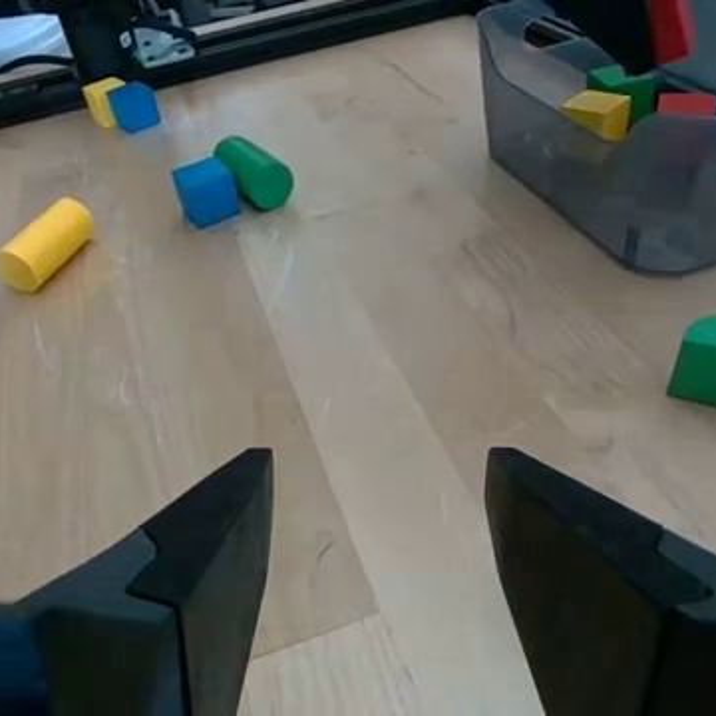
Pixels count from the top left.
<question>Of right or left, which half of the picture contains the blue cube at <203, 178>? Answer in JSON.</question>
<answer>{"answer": "left"}</answer>
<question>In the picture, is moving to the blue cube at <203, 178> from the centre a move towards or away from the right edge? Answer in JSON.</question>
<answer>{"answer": "away from"}</answer>
